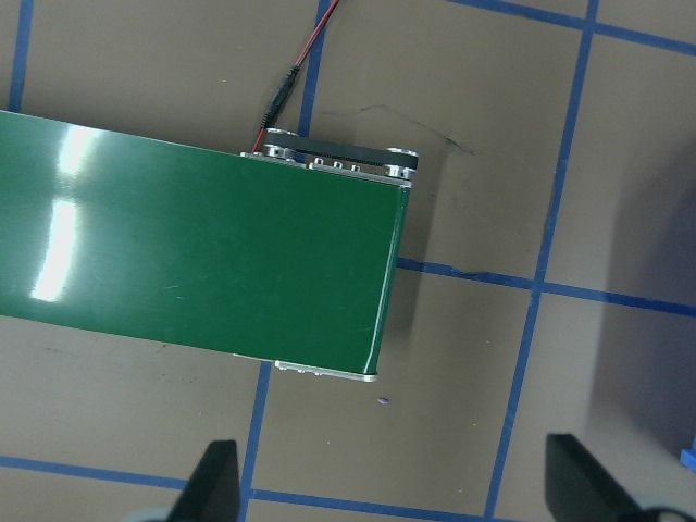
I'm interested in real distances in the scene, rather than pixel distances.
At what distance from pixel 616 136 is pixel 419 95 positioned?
0.189m

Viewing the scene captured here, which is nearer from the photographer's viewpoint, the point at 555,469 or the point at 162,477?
the point at 555,469

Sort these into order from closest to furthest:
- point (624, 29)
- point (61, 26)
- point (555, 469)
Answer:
point (555, 469) < point (61, 26) < point (624, 29)

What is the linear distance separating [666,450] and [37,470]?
0.612 m

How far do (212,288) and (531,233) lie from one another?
0.292 meters

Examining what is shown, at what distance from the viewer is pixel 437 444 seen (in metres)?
0.489

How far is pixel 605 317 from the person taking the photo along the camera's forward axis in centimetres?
48.7

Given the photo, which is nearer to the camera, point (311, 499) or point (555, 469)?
point (555, 469)

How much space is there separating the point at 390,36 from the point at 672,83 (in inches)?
10.51

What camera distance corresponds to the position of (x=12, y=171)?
1.211 ft

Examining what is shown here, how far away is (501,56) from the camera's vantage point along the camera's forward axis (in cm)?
45.1

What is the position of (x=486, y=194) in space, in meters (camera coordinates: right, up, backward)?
(0.124, 0.061, -0.465)

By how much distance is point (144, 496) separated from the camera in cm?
47.3

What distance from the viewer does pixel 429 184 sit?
460mm

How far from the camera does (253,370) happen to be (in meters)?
0.467

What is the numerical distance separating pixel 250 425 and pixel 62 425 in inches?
6.73

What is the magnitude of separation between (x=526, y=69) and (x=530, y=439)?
13.91 inches

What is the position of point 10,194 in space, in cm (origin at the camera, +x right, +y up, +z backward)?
(-25.3, 4.9, -37.0)

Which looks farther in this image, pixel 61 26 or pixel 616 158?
pixel 616 158

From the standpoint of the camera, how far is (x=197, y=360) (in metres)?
0.463

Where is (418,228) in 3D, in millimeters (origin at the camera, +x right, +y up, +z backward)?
(60, 29, -464)

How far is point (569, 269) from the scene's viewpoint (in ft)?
1.572

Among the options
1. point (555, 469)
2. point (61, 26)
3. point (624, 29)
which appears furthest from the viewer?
point (624, 29)
